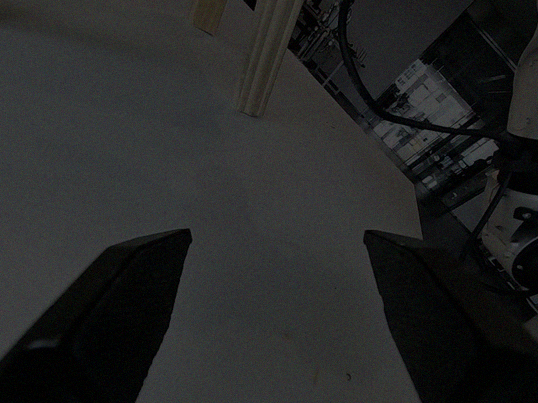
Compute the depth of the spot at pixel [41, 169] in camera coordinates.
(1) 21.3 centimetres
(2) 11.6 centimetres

(2) 11.6 centimetres

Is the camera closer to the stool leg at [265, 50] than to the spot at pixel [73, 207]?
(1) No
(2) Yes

(1) No

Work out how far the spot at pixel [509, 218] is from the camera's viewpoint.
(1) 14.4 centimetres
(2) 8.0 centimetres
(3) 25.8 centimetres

(3) 25.8 centimetres

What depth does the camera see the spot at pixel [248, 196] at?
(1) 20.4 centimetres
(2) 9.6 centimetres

(1) 20.4 centimetres

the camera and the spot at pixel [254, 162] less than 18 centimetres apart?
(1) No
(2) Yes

(1) No

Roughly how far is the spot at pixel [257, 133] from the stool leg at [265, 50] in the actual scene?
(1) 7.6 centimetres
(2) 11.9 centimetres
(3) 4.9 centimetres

(1) 7.6 centimetres

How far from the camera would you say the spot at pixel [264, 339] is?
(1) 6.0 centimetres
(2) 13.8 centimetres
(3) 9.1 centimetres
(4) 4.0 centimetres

(2) 13.8 centimetres

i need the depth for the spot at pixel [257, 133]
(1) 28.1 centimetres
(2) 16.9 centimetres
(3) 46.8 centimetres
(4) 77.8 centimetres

(1) 28.1 centimetres

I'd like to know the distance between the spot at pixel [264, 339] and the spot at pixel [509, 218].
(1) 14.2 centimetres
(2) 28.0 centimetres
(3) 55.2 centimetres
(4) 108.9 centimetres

(2) 28.0 centimetres

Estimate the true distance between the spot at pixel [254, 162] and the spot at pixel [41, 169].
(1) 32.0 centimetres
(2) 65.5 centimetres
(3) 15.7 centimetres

(3) 15.7 centimetres

